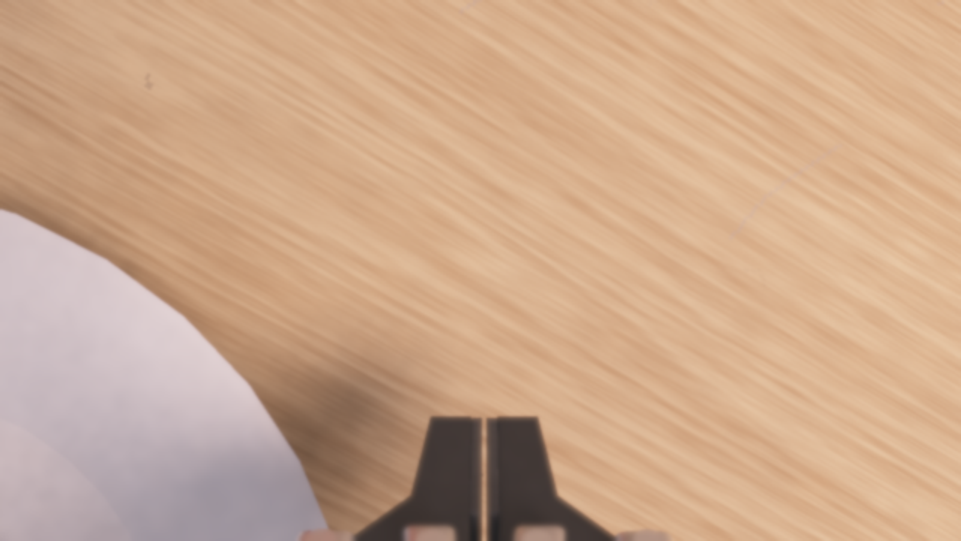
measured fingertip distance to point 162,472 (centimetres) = 7.2
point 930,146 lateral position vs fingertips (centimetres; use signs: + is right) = 10.7
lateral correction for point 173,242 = left
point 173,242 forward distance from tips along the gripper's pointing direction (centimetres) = 4.8
